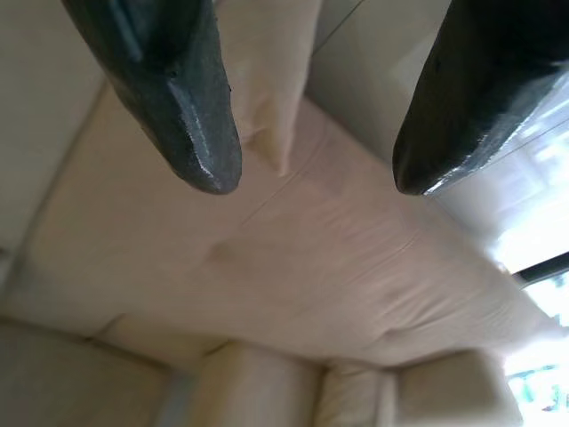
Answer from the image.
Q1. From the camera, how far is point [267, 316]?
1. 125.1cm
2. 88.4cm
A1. 2

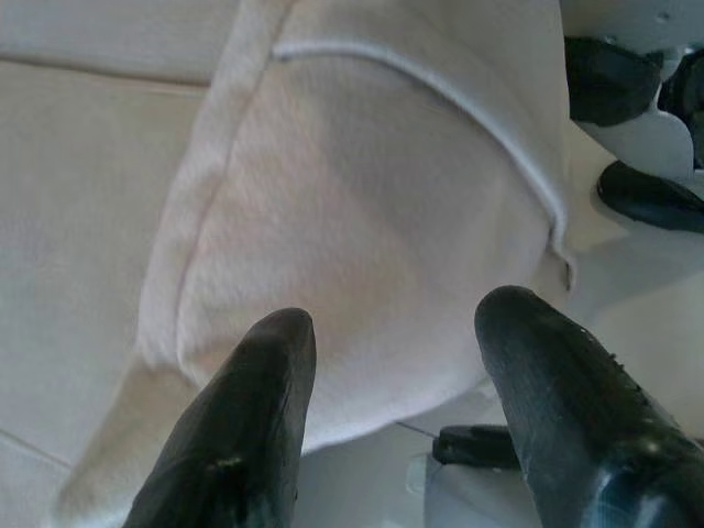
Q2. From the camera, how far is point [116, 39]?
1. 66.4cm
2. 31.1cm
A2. 2

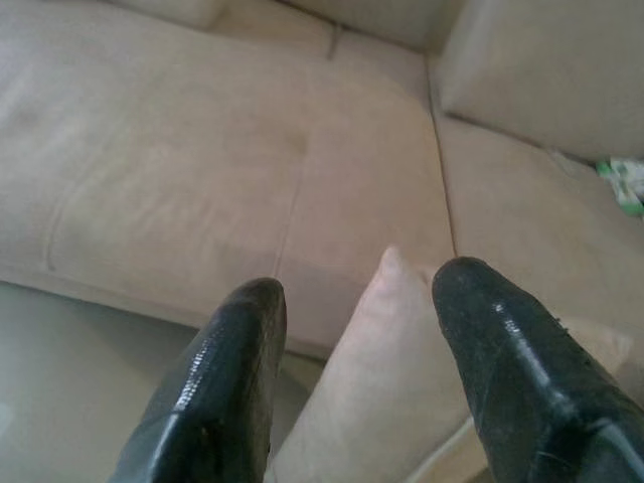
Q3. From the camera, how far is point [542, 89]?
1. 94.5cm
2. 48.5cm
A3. 1

